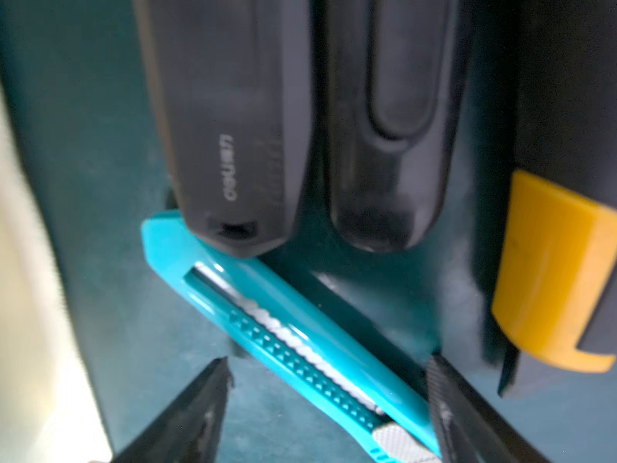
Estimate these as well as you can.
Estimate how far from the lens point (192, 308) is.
about 3.8 in
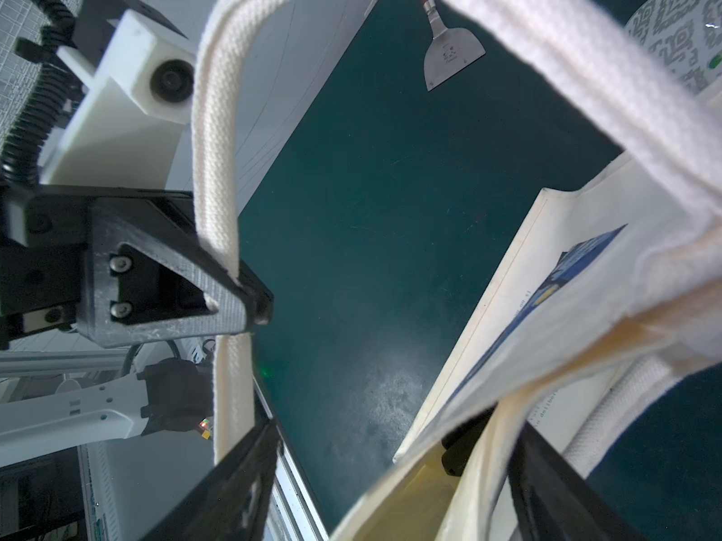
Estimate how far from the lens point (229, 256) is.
about 5.3 in
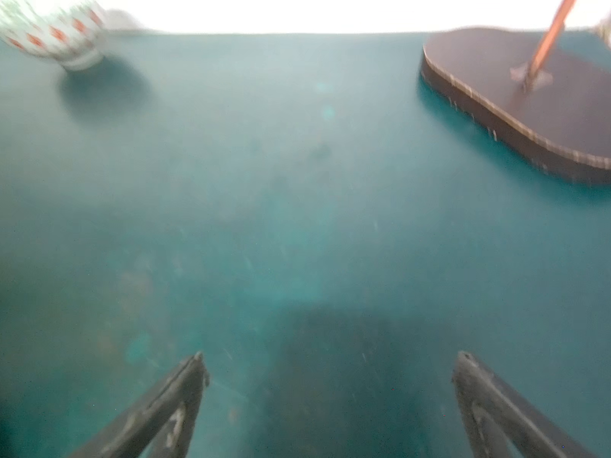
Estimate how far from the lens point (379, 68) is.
about 11.6 in
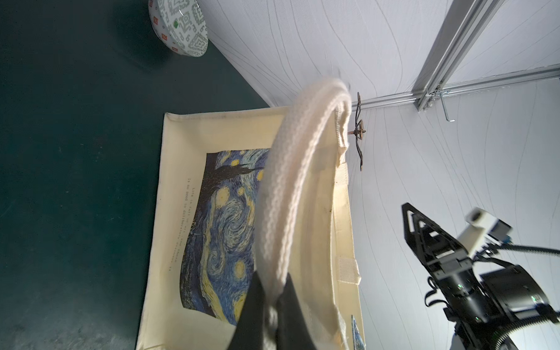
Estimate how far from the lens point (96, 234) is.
about 9.9 in
